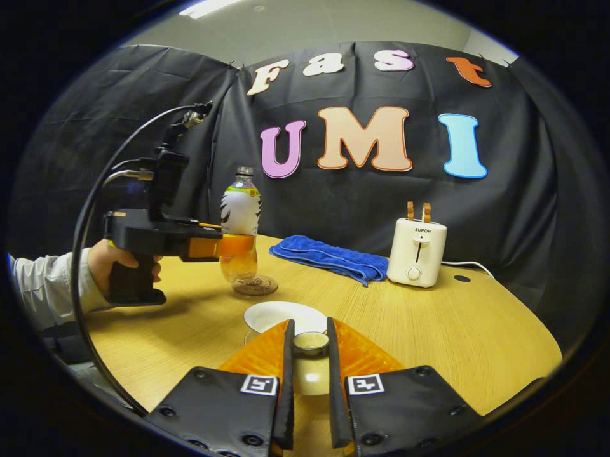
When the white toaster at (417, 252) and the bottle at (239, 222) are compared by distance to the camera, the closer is the bottle.
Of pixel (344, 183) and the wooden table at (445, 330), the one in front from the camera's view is the wooden table at (445, 330).
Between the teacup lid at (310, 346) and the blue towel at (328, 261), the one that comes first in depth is the teacup lid.
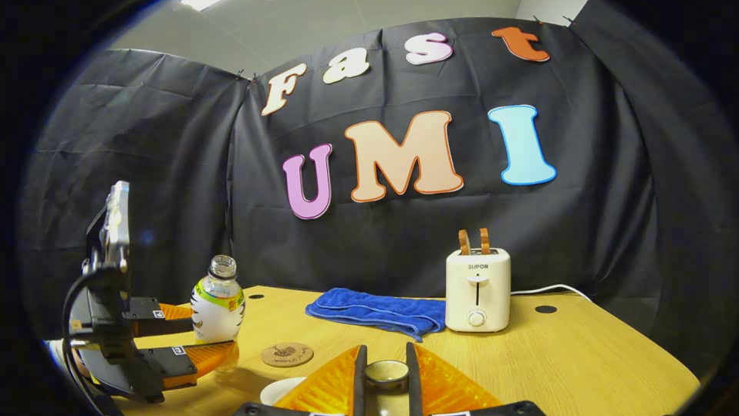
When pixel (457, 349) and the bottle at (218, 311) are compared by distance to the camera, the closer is the bottle at (218, 311).
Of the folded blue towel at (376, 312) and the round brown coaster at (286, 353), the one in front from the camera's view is the round brown coaster.
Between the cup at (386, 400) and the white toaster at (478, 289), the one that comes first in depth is the cup.
